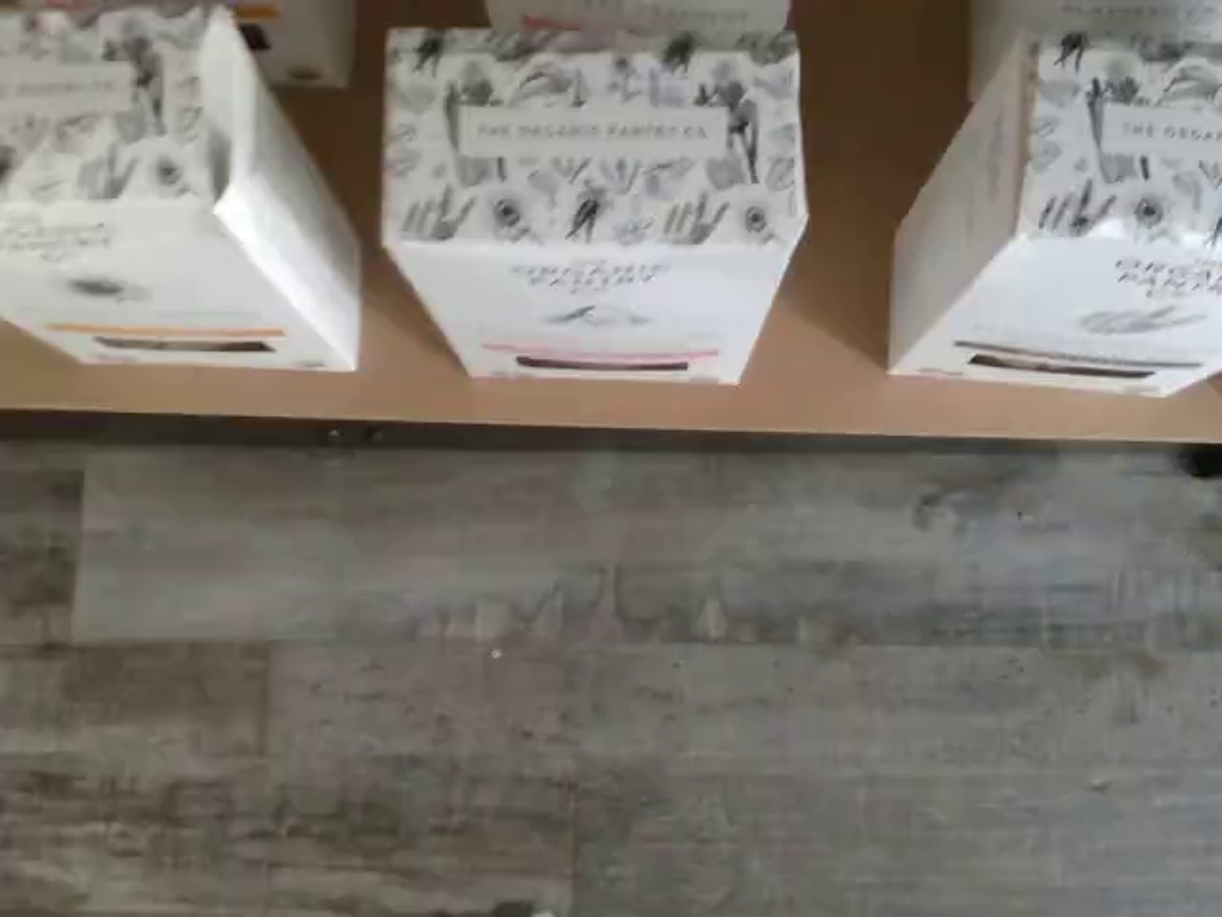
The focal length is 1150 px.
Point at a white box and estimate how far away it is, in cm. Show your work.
Location: (596, 201)
Opposite edges: (384, 204), (804, 209)
Span in the image = sqrt((804 - 384)^2 + (209 - 204)^2) = 420 px
Physical span: about 12.0 cm
Depth = focal length * physical span / span in the image = 1150 * 12.0 / 420 = 32.9 cm
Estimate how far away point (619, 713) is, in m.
0.552
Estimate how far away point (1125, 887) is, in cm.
54.0
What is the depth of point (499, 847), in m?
0.543
